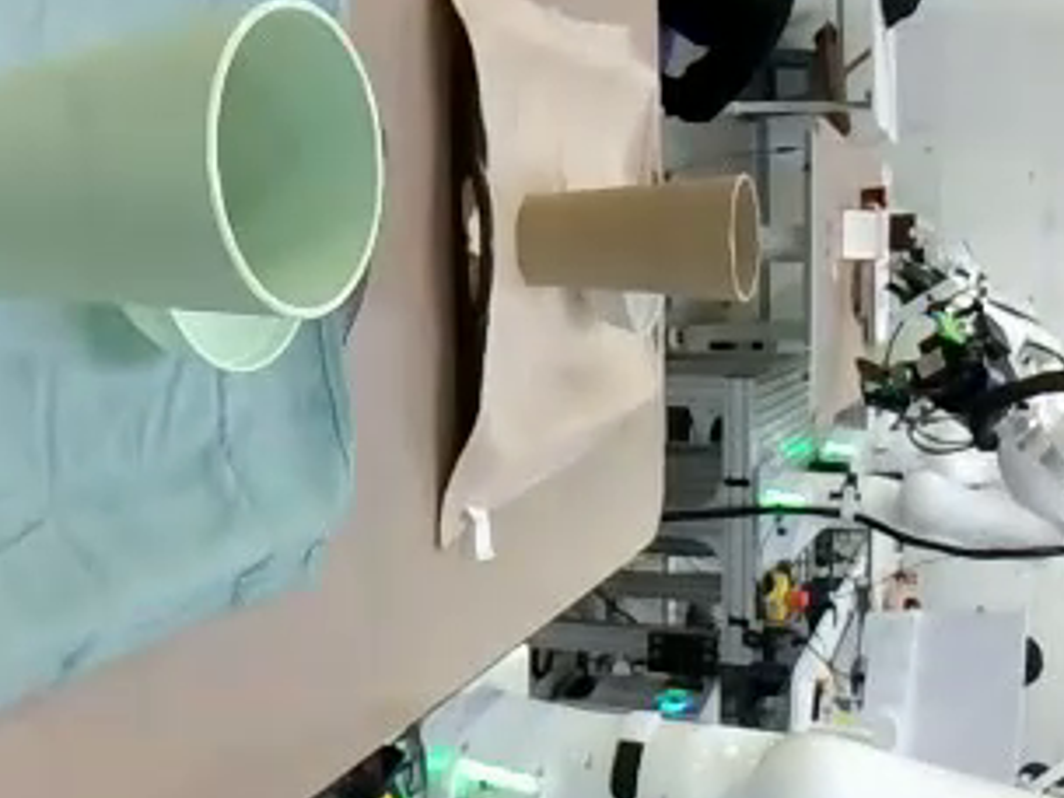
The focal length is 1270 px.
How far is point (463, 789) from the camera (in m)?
1.139
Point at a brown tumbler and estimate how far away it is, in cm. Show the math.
Pixel: (670, 236)
Endpoints: (638, 187), (638, 288)
Apparent size = 288 - 187 = 101 px
Real size ≈ 6.9 cm
Depth = focal length × real size / apparent size = 1270 × 6.9 / 101 = 86.8 cm
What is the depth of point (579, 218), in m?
0.848
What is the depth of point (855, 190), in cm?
281.3
